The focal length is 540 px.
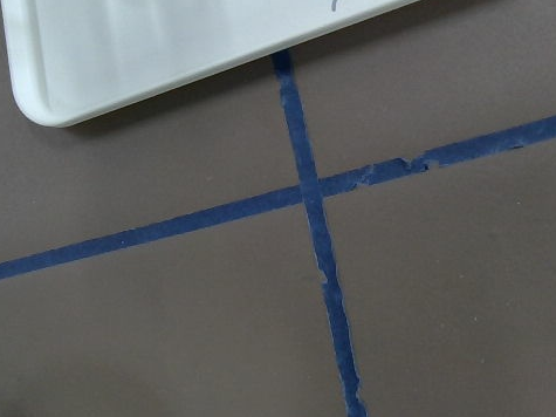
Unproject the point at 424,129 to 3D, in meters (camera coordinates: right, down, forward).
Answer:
(0.071, -0.038, 0.267)

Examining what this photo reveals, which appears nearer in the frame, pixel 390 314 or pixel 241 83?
pixel 390 314

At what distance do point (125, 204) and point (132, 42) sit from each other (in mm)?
95

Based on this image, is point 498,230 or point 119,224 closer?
point 498,230

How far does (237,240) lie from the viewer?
0.950 ft

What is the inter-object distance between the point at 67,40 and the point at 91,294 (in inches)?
6.20

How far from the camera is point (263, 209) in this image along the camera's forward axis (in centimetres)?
28.7

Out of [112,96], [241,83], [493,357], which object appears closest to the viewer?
[493,357]

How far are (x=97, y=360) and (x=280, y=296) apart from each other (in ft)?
0.383

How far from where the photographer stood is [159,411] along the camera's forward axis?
0.292 m

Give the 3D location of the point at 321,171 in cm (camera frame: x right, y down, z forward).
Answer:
(2.2, -1.9, 28.0)

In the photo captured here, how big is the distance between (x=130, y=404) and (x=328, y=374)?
0.379 ft

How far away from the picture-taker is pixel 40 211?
332 millimetres

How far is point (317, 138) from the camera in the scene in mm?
282

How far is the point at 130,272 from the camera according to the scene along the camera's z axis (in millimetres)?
308

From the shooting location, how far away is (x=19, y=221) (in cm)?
33.6

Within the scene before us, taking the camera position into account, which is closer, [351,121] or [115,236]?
[351,121]

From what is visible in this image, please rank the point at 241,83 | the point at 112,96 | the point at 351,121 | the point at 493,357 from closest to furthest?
the point at 493,357, the point at 351,121, the point at 241,83, the point at 112,96

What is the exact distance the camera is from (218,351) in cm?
28.6

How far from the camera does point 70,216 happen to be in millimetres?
325

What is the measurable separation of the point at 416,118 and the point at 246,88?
93 millimetres

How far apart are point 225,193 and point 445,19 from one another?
0.464ft

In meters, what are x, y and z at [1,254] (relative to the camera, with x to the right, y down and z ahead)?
(-0.174, 0.029, 0.338)
